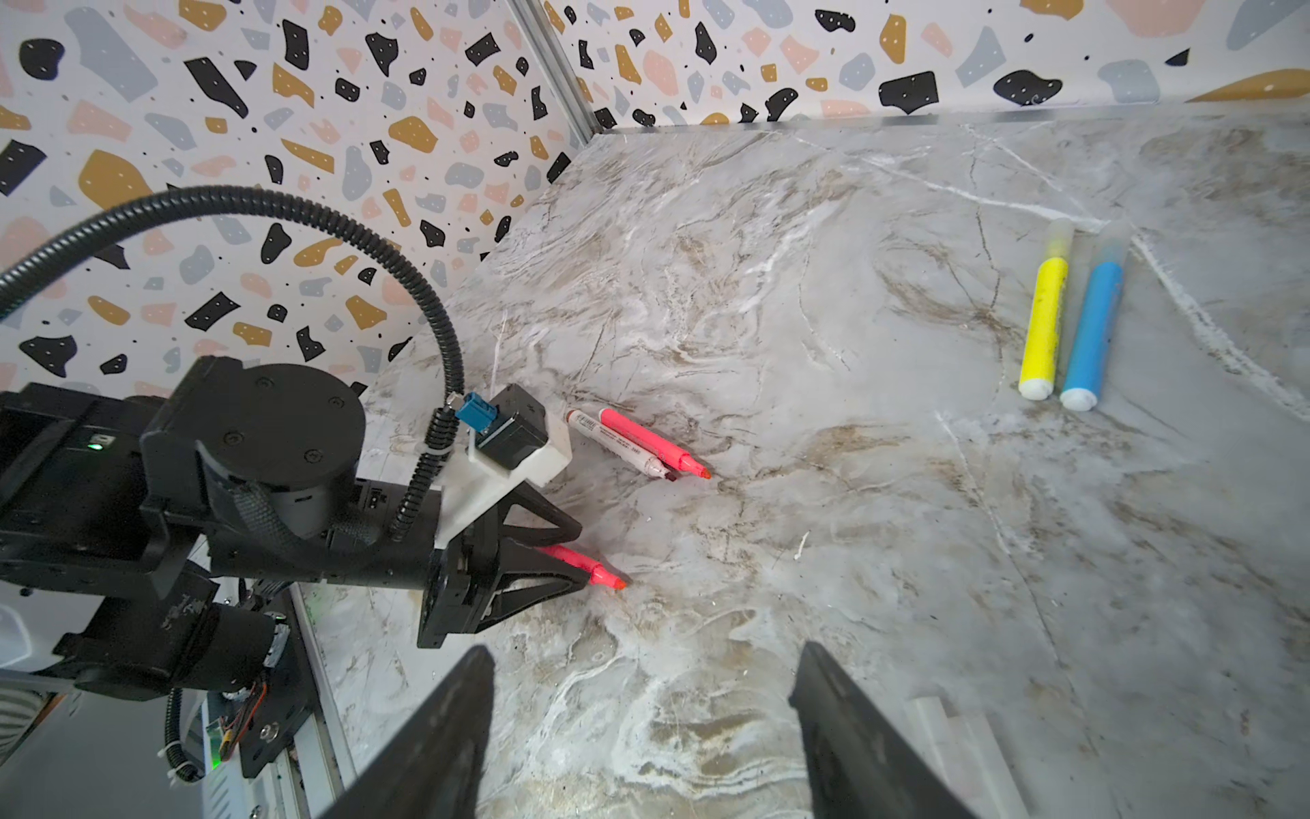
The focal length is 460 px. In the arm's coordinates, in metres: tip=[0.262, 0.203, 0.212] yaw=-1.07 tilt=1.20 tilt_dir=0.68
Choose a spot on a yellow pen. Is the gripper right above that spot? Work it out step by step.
Yellow pen: at (1046, 319)
Spot straight below the gripper: (805, 754)
Gap right in the picture ≈ 0.193 m
Gap up in the picture ≈ 0.194 m
Picture right, in the arm's axes = (cos(yaw), sin(yaw)) = (cos(-1.07), sin(-1.07)) = (0.480, -0.877)
Picture up, in the arm's axes = (-sin(yaw), cos(yaw)) = (0.877, 0.480)
Move = gap right * picture right + gap up * picture up = 0.193 * (0.480, -0.877) + 0.194 * (0.877, 0.480) = (0.263, -0.076) m
Goal = tip + move = (0.262, 0.203) + (0.263, -0.076) = (0.525, 0.127) m
Distance to move = sqrt(0.263^2 + (-0.076)^2) = 0.274 m
Lined up (within 0.02 m)? 0.274 >= 0.02, so no
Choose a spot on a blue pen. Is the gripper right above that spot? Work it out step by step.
Blue pen: at (1096, 326)
Spot straight below the gripper: (805, 754)
Gap right in the picture ≈ 0.212 m
Gap up in the picture ≈ 0.181 m
Picture right, in the arm's axes = (cos(yaw), sin(yaw)) = (cos(-1.07), sin(-1.07)) = (0.480, -0.877)
Picture up, in the arm's axes = (-sin(yaw), cos(yaw)) = (0.877, 0.480)
Move = gap right * picture right + gap up * picture up = 0.212 * (0.480, -0.877) + 0.181 * (0.877, 0.480) = (0.260, -0.099) m
Goal = tip + move = (0.262, 0.203) + (0.260, -0.099) = (0.522, 0.104) m
Distance to move = sqrt(0.260^2 + (-0.099)^2) = 0.278 m
Lined up (within 0.02 m)? 0.278 >= 0.02, so no
